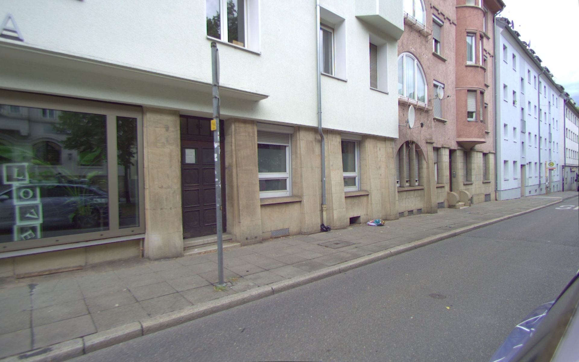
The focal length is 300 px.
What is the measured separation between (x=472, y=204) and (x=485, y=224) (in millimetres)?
7658

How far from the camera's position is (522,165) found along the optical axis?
83.5 ft

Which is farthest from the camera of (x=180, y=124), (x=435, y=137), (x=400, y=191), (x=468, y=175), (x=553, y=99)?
(x=553, y=99)

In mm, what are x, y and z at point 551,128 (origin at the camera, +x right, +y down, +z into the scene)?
(30420, -5446, 34295)

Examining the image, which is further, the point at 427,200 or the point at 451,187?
the point at 451,187

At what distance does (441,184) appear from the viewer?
50.4ft

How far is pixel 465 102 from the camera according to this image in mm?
17122

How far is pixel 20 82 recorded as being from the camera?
14.1ft

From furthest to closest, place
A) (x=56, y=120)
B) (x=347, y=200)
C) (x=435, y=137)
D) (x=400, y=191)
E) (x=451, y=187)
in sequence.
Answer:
(x=451, y=187) → (x=435, y=137) → (x=400, y=191) → (x=347, y=200) → (x=56, y=120)

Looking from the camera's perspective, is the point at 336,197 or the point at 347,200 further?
the point at 347,200

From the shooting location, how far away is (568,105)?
1638 inches

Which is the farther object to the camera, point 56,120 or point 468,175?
point 468,175

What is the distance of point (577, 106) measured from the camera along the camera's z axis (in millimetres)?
46856

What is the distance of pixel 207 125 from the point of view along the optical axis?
682 centimetres

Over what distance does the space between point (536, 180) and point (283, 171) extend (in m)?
32.1

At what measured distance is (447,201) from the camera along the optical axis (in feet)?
52.2

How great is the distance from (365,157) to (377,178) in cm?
85

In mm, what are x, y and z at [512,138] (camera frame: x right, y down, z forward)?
(17633, -2910, 23295)

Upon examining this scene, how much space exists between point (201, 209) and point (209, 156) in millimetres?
1171

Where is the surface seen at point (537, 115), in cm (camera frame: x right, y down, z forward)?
(2490, -589, 2955)

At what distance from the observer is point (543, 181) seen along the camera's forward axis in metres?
31.0

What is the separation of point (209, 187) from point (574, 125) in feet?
199

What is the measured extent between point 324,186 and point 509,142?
846 inches
